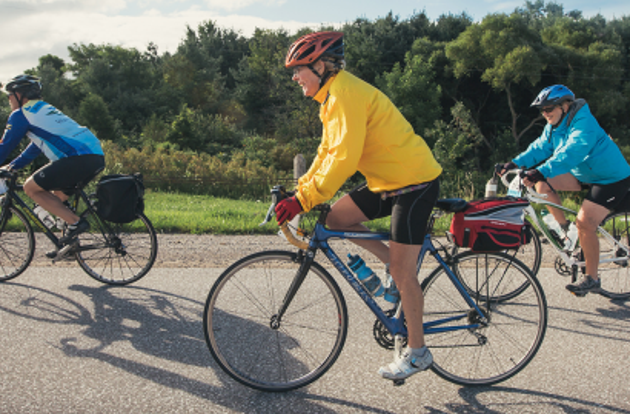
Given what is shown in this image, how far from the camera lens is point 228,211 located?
959 centimetres

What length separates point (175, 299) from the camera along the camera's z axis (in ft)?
16.1

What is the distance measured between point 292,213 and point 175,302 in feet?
7.69

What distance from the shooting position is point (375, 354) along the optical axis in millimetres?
3757

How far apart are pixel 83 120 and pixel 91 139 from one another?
27521mm

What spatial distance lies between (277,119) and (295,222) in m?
35.5

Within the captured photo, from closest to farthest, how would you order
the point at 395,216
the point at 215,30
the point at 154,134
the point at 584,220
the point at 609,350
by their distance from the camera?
the point at 395,216
the point at 609,350
the point at 584,220
the point at 154,134
the point at 215,30

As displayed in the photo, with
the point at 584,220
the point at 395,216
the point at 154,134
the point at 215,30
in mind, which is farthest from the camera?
the point at 215,30

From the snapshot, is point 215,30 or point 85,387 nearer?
point 85,387

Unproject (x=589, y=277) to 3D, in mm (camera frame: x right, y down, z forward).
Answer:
(2540, 651, 4915)

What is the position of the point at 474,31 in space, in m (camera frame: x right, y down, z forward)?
(11.11, -12.24, 36.50)

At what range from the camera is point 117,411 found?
298 centimetres

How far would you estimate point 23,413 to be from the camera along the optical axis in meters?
2.95

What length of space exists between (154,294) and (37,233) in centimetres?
371

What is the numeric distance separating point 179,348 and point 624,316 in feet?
12.2

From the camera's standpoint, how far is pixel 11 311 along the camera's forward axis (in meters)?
4.46

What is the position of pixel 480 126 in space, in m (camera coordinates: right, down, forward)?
(12.37, -5.99, 39.46)

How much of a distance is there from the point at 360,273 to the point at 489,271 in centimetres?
83

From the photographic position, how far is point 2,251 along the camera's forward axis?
17.9 feet

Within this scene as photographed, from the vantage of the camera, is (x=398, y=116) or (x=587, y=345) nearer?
(x=398, y=116)

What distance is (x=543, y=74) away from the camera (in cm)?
3718

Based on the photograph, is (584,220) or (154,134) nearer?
(584,220)

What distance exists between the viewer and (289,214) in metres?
2.90
